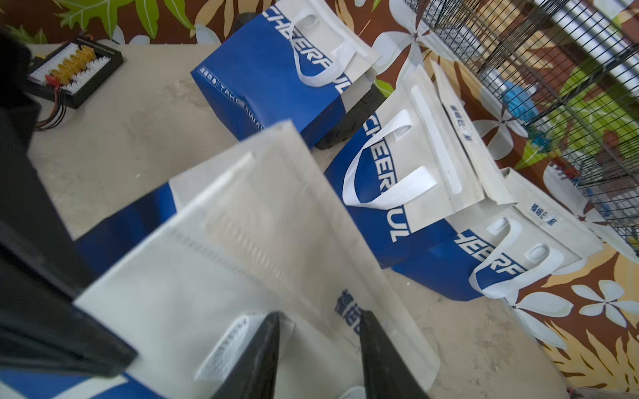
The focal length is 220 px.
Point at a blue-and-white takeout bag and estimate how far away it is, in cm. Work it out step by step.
Pixel: (287, 69)
Edge pixels: (230, 130), (342, 22)
Apparent size = sqrt((342 - 230)^2 + (130 - 22)^2) = 156 px
True size ≈ 27.7 cm
Depth = focal length * true size / apparent size = 220 * 27.7 / 156 = 39.1 cm
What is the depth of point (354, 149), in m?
0.392
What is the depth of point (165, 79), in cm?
45.1
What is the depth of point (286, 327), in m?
0.095
